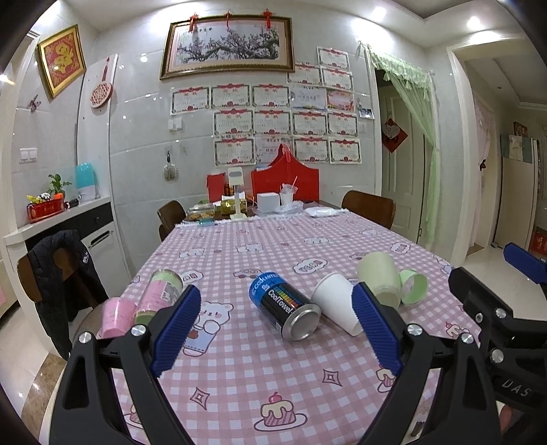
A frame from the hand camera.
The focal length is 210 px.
### Quick check: width of the blue-and-black can?
6.0cm

### What's the distance between the pink cup at 114,317 and the blue-and-black can at 285,308?
25.1cm

### From where this photo was taken, how far away is the pink-and-green tumbler?
27.6cm

### Estimate depth: the pink cup at 114,317.
22.0cm

